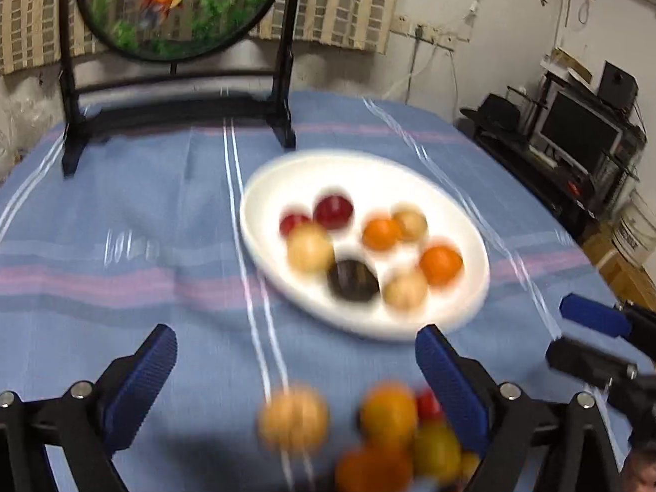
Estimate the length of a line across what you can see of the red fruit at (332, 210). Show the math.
Real size ≈ 3.5 cm
Opposite edges: (318, 200), (349, 223)
Size in the image = √((349 − 318)² + (223 − 200)²) = 39 px
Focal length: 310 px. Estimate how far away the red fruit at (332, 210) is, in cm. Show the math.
Depth = focal length × real size / size in the image = 310 × 3.5 / 39 = 27.8 cm
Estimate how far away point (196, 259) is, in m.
0.27
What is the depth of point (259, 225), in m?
0.28
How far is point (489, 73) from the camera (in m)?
1.10
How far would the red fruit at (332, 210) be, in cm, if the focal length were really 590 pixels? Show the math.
Depth = focal length × real size / size in the image = 590 × 3.5 / 39 = 52.9 cm
